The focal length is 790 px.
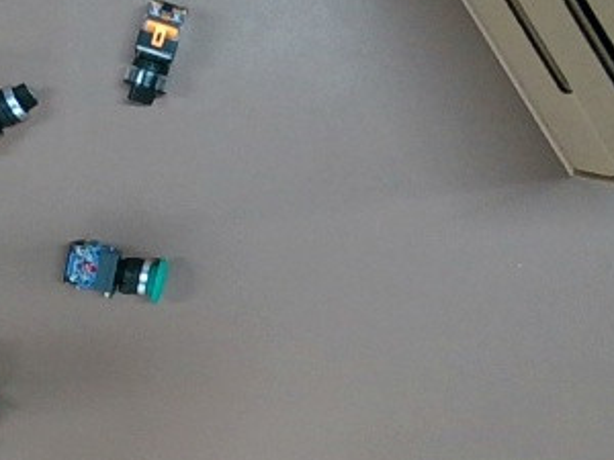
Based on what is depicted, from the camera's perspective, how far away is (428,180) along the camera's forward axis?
65.9 centimetres

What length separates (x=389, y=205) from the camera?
25.91 inches

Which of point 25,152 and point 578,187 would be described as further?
point 578,187

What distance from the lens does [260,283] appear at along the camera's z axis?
655 millimetres

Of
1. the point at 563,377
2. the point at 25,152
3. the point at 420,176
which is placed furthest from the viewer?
the point at 563,377

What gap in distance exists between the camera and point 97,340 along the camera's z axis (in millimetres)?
644

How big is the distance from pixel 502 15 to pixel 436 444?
35.4cm

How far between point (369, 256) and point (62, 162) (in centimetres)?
26.0

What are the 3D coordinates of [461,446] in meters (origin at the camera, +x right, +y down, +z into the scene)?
(0.131, 0.187, 0.701)

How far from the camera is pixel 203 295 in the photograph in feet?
2.133

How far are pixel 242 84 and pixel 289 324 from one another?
0.653 ft

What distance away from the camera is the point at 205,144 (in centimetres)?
63.1

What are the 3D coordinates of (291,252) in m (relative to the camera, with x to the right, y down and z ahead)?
(-0.014, 0.019, 0.654)

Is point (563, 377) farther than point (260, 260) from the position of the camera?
Yes

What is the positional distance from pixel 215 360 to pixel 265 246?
106 mm

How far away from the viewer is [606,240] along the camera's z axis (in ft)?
2.250

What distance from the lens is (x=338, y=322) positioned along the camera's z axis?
0.669 m

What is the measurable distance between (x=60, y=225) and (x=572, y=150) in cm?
40.3

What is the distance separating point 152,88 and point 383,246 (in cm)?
22.6

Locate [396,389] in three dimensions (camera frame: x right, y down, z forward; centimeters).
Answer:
(7.3, 13.6, 68.5)

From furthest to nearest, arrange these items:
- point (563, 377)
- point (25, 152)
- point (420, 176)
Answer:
point (563, 377)
point (420, 176)
point (25, 152)

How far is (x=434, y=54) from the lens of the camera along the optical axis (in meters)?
0.643

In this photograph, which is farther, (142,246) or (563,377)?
(563,377)
